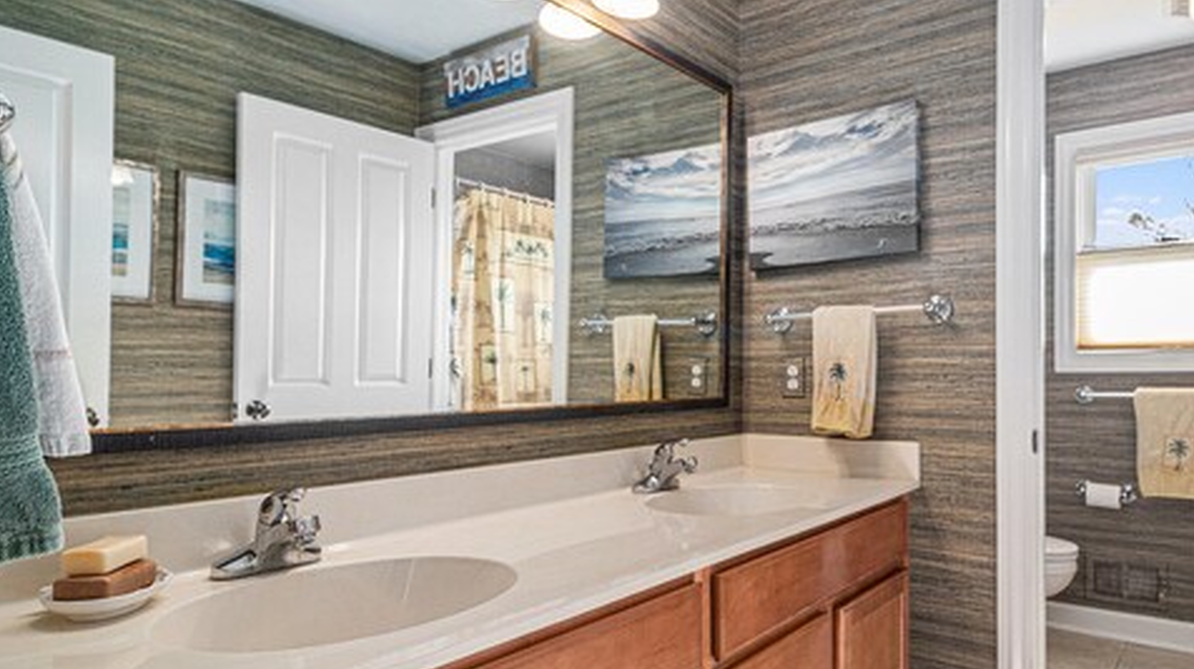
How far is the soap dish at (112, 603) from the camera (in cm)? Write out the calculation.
Edge pixels: (39, 603), (169, 578)
True size ~ 15.0 cm
Size in the image = sqrt((169 - 39)**2 + (603 - 578)**2) = 132 px
Focal length ~ 780 px
Depth = focal length * true size / size in the image = 780 * 15.0 / 132 = 88.6 cm
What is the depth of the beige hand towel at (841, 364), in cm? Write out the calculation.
Edge pixels: (846, 305), (846, 437)
True size ~ 35.0 cm
Size in the image = 437 - 305 = 132 px
Depth = focal length * true size / size in the image = 780 * 35.0 / 132 = 206.8 cm
